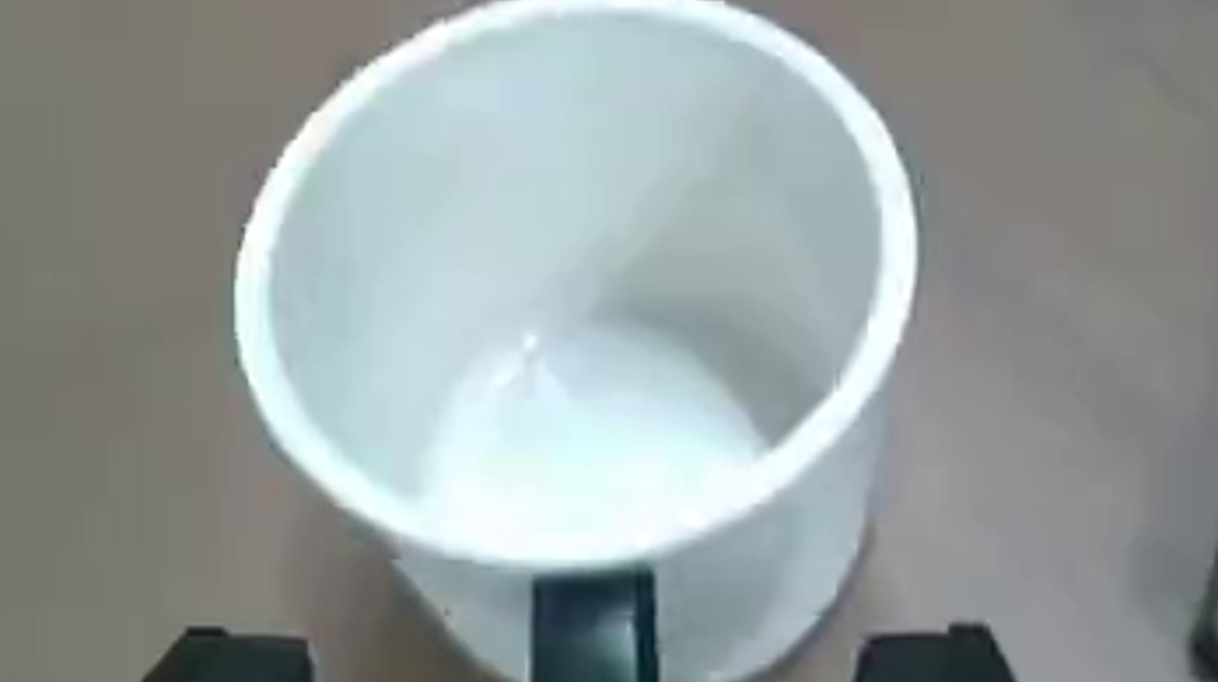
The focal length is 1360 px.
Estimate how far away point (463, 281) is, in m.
0.245
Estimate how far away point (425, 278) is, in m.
0.235
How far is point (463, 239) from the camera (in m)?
0.239
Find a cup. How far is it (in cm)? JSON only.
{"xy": [579, 274], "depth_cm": 25.7}
